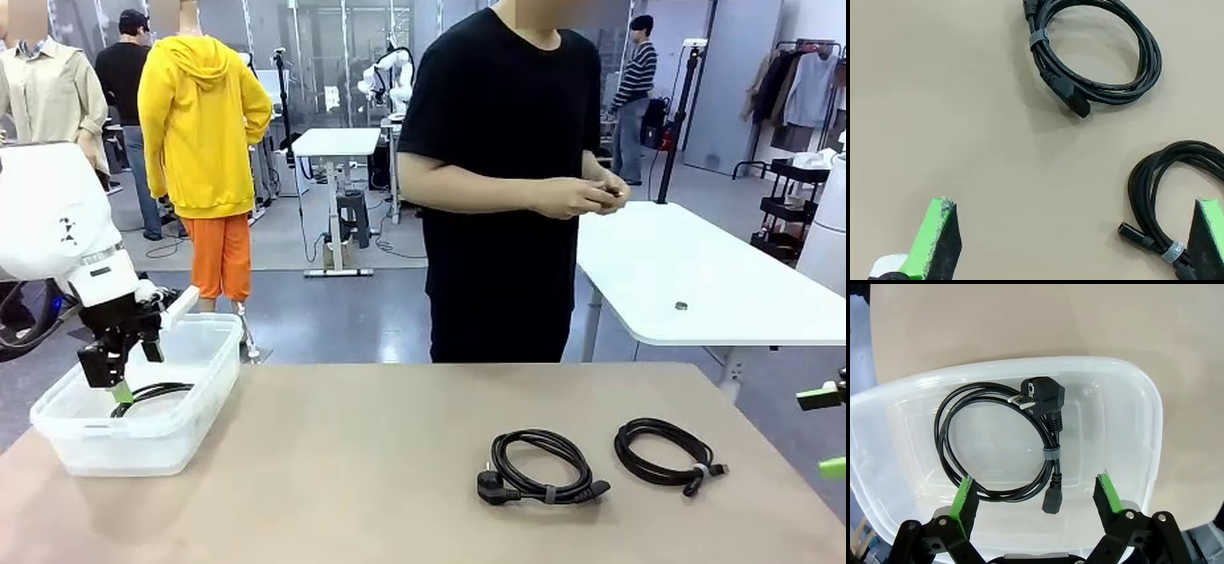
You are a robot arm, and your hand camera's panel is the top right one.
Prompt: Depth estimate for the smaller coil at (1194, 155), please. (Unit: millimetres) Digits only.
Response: 400

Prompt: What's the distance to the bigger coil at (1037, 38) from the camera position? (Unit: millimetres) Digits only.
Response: 409

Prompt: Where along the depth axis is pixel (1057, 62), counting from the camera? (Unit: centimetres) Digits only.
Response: 40.3

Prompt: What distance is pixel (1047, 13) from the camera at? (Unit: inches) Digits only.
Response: 16.8

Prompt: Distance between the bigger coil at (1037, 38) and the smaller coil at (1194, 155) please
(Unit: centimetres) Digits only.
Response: 19.6

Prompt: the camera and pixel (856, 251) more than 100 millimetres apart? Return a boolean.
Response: true

